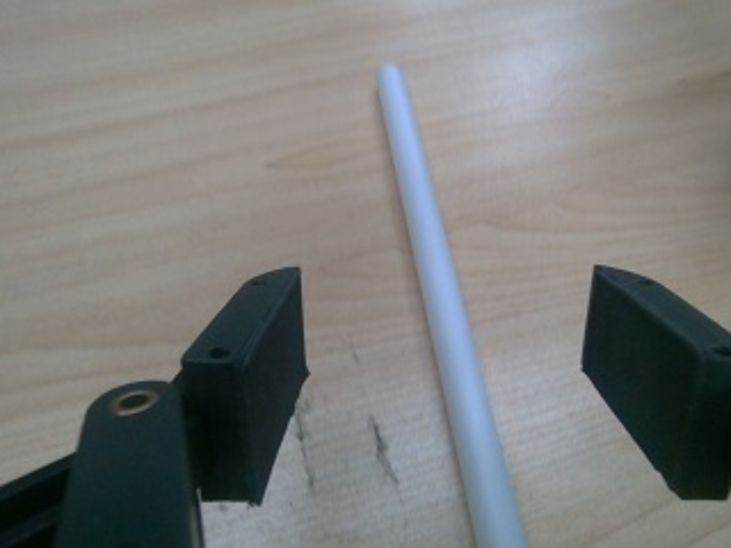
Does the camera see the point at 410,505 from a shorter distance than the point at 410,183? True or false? true
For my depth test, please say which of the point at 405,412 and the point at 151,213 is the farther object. the point at 151,213
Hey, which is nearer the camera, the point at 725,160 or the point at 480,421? the point at 480,421
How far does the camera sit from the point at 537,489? 5 inches
